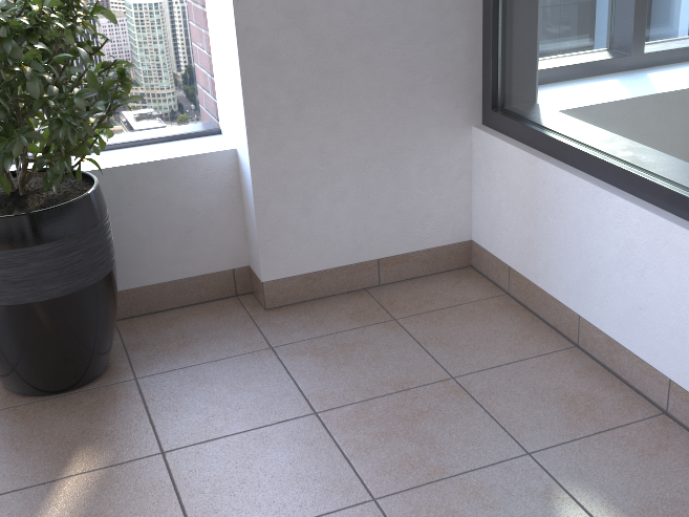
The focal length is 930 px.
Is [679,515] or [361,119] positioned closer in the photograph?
[679,515]

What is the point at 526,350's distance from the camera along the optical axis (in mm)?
2654

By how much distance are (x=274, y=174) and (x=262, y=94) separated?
245mm

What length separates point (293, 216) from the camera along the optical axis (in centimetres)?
292

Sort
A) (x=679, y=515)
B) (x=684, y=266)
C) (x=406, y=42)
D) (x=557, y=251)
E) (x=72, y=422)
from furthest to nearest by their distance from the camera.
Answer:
(x=406, y=42) > (x=557, y=251) > (x=72, y=422) > (x=684, y=266) > (x=679, y=515)

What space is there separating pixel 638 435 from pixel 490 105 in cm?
121

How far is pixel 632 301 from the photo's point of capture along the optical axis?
2.37 metres

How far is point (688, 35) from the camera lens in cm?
209

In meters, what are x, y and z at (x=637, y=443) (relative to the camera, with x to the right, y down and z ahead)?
(0.71, 0.45, 2.20)

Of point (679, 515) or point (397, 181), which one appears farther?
point (397, 181)

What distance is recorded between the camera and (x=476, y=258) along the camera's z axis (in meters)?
3.18

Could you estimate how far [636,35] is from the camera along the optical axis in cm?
226

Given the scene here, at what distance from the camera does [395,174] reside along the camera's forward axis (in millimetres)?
2997

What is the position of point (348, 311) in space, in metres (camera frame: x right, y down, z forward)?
(0.01, 0.17, 2.96)

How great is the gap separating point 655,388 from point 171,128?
170 cm

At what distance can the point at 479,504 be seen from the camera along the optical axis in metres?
2.03

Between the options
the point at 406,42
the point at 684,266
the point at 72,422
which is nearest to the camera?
the point at 684,266

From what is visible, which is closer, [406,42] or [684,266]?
[684,266]

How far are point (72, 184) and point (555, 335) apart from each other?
4.73ft

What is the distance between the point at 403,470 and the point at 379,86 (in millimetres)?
1246

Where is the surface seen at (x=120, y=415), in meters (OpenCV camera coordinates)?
(-0.59, 0.42, 2.47)

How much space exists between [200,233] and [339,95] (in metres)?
0.62

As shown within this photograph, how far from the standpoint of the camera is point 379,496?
2.08m
